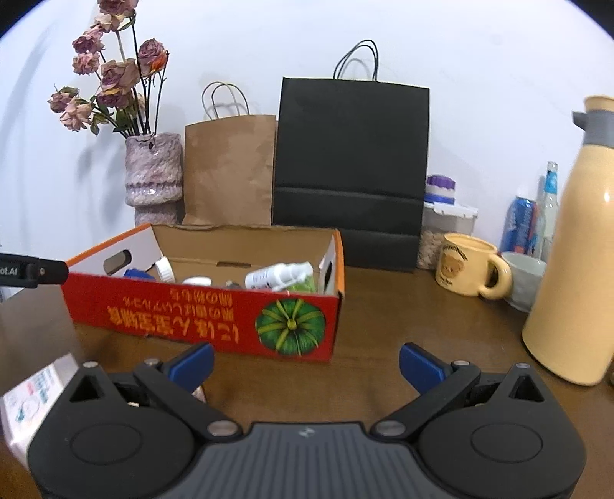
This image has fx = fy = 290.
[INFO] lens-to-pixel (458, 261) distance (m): 0.389
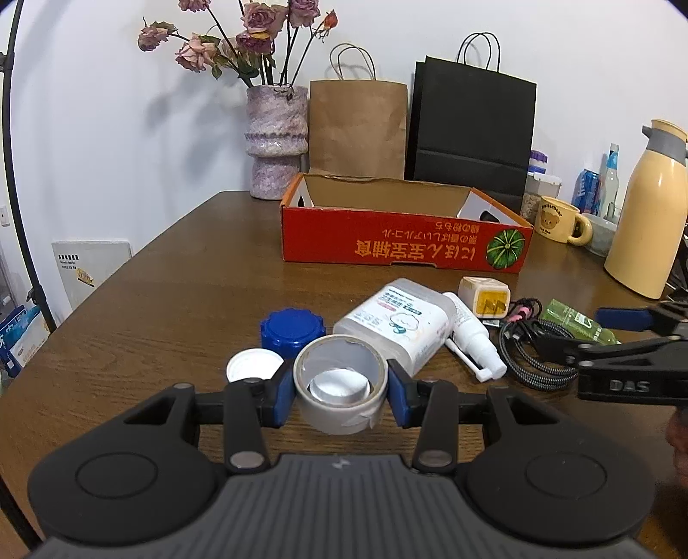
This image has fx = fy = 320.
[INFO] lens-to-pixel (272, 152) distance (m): 0.573
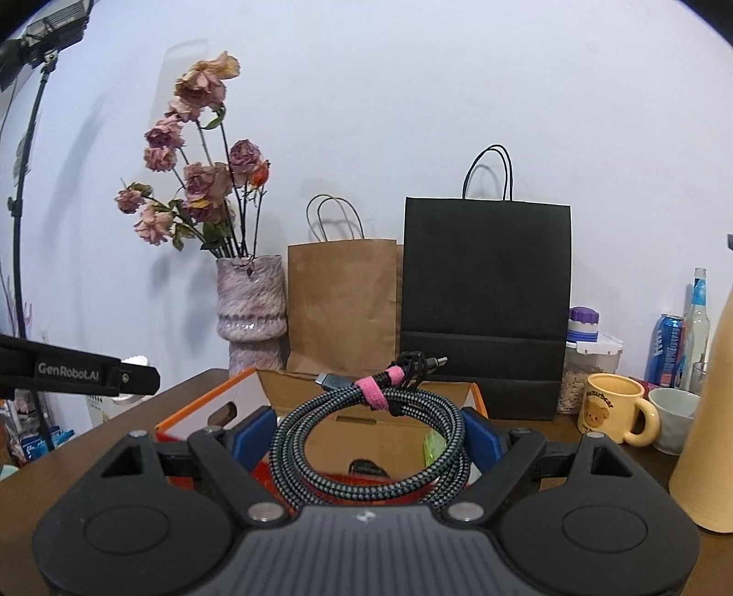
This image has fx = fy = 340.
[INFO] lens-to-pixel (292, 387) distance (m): 0.498
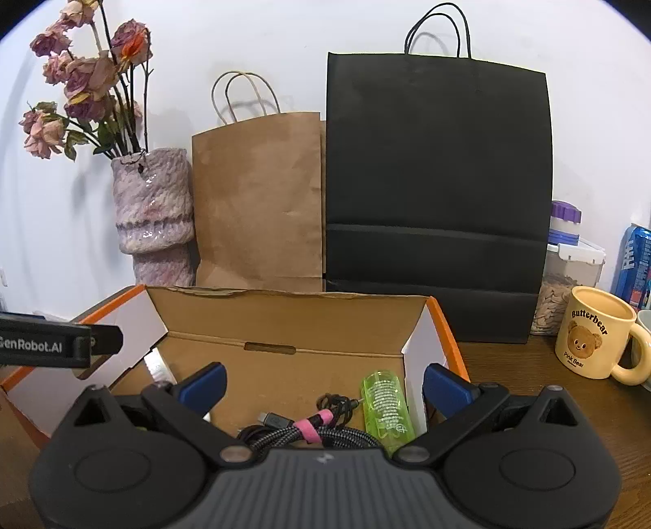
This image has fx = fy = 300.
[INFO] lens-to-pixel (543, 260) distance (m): 0.274
